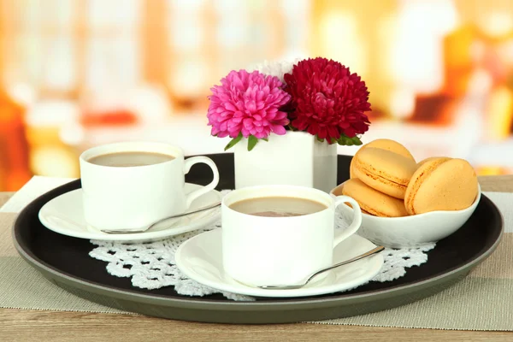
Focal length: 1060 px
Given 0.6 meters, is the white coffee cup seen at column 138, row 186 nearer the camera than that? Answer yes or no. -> No
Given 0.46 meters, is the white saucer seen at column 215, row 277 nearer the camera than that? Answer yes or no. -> No
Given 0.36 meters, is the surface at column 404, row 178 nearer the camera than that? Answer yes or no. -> No
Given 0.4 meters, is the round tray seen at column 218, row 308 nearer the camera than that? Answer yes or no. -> No
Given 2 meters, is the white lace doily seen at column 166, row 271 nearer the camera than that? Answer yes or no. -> Yes
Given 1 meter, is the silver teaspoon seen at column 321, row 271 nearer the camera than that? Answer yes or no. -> Yes
